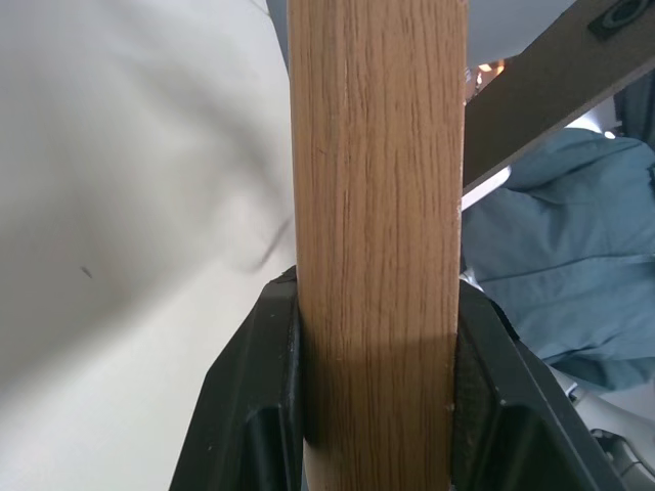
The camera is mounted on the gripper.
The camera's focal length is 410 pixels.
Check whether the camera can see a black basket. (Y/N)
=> N
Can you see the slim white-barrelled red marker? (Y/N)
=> N
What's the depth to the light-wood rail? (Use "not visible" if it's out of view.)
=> approx. 0.067m
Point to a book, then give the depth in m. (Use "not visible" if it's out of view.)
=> not visible
